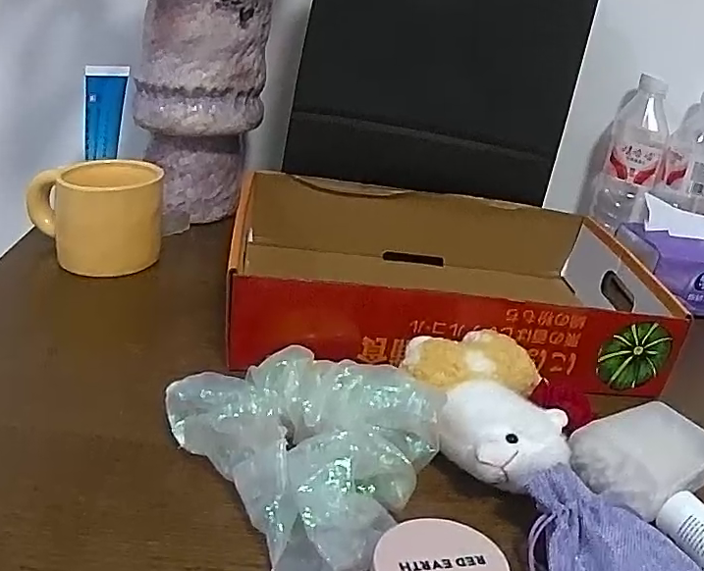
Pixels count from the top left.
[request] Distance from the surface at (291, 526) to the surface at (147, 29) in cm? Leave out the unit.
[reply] 52.7
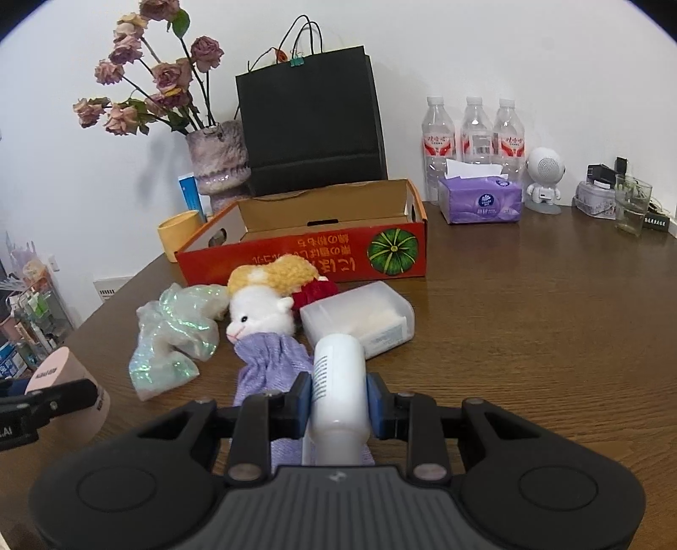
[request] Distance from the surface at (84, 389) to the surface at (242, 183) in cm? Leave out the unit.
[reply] 57.0
